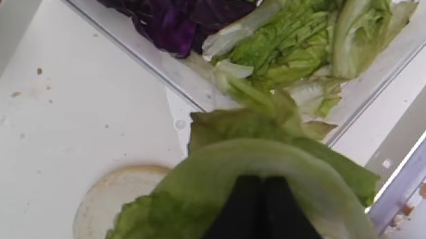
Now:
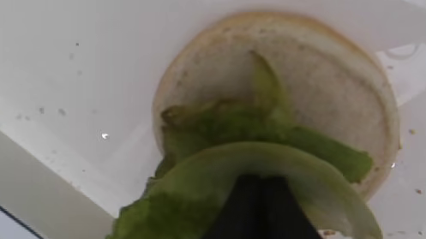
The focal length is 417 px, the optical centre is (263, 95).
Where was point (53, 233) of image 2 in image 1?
out of view
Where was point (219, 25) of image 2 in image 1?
[102, 179]
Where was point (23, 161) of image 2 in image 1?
out of view
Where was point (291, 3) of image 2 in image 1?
[142, 159]
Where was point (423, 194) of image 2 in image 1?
out of view
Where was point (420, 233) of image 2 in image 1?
out of view
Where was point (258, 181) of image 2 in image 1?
on the gripper
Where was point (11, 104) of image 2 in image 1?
out of view
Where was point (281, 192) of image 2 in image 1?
on the gripper
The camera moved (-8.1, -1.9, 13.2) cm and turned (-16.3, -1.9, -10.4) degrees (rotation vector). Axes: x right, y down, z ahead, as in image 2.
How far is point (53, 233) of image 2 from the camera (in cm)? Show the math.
In image 1: out of view, so can't triangulate
Depth by eye ≈ 18.7 cm
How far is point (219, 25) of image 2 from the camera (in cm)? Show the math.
In image 1: (102, 179)
Lens distortion: small
Without the rotation = (102, 179) rotated by (16.3, 1.9, 10.4) degrees = (117, 31)
Shift in x = 117 - 219 = -102 px
Pixels from centre = 117 - 263 = -146 px
Depth = (focal length × move right - pixels from centre × move ahead) / shift = (417 × (-8.1) - (-146) × 13.2) / (-102) = (-3377.7 - (-1927.2)) / (-102) = -1450.5 / (-102) = 14.2 cm
